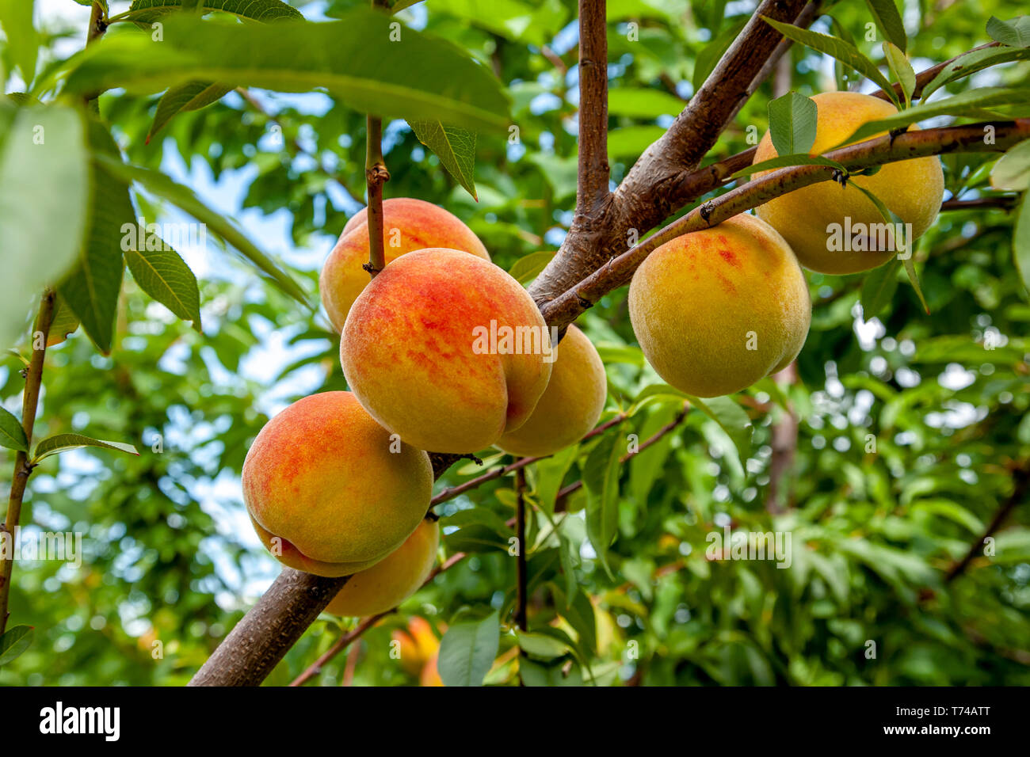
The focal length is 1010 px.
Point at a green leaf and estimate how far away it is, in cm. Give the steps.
Position in the image: (306, 67)
Opposite edges: (78, 55), (497, 82)
Span in the image = √((497 − 78)² + (82 − 55)²) = 420 px
Real span ≈ 10.1 cm
Depth = focal length × real span / span in the image = 1010 × 10.1 / 420 = 24.3 cm
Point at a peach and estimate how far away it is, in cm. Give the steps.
Position in the image: (447, 351)
Opposite edges: (354, 302), (538, 399)
Span in the image = √((538 − 354)² + (399 − 302)²) = 208 px
Real span ≈ 7.6 cm
Depth = focal length × real span / span in the image = 1010 × 7.6 / 208 = 36.9 cm
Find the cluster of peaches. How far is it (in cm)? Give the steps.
Position in the image: (536, 391)
Opposite edges: (243, 494), (938, 165)
Span in the image = √((938 − 243)² + (494 − 165)²) = 769 px
Real span ≈ 29.8 cm
Depth = focal length × real span / span in the image = 1010 × 29.8 / 769 = 39.1 cm
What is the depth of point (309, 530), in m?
0.38
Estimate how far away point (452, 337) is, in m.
0.37
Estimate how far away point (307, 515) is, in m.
0.38
